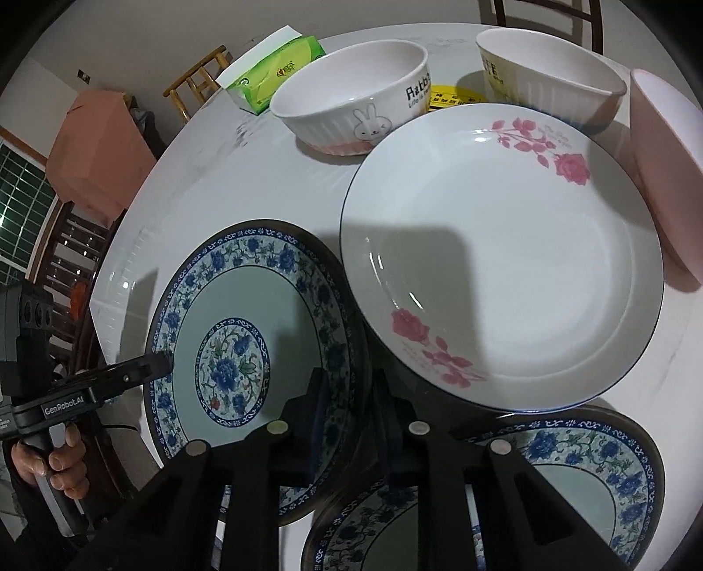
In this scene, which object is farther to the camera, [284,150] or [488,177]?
[284,150]

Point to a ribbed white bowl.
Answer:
(548, 83)

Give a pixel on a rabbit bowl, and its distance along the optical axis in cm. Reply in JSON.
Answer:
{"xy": [356, 101], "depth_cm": 11.2}

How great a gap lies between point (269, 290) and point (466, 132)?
6.30 inches

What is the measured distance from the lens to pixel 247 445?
67mm

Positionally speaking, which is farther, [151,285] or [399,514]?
[151,285]

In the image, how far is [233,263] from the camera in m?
0.18

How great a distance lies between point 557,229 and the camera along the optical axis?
11.2 centimetres

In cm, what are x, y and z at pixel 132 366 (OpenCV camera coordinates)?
(-15.8, 4.6, 14.8)

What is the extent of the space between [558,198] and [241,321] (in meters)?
0.21

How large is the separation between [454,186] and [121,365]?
259mm

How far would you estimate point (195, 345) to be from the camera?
0.587 feet

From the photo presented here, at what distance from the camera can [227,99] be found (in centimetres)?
38.7

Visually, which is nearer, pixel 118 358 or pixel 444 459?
pixel 444 459

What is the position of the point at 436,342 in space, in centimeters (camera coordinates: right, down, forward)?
(3.9, 1.7, 11.1)

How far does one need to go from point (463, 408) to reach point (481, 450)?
0.04 meters

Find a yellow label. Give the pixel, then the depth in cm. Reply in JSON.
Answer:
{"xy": [452, 96], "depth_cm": 16.9}

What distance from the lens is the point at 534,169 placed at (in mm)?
119

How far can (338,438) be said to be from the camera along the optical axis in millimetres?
108

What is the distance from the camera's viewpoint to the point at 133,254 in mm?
314

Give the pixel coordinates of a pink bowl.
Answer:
(668, 153)
